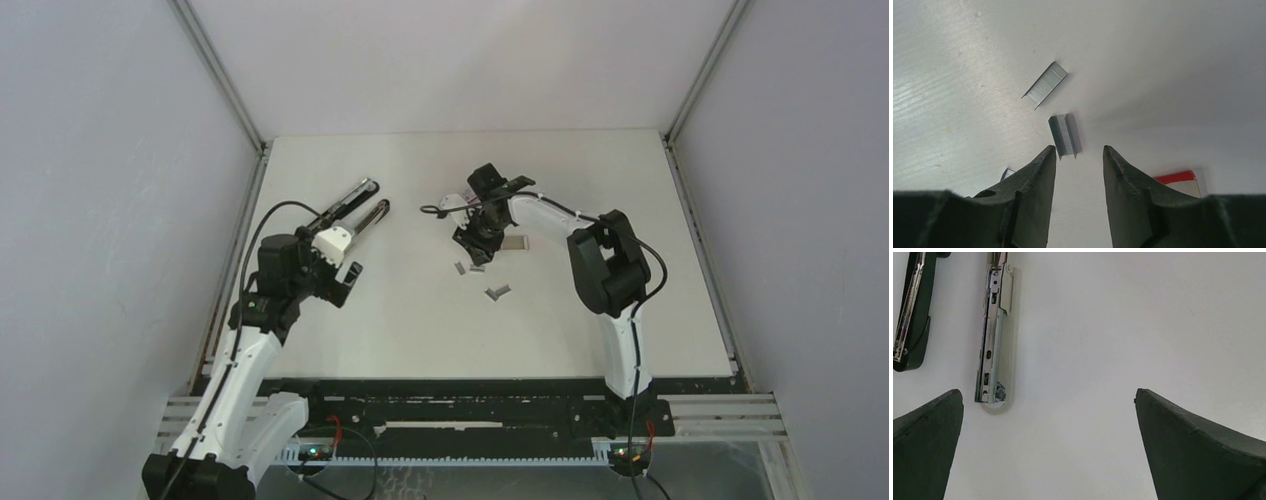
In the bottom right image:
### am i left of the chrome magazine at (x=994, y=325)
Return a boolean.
False

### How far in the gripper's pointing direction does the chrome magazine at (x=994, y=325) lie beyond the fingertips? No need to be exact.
5 inches

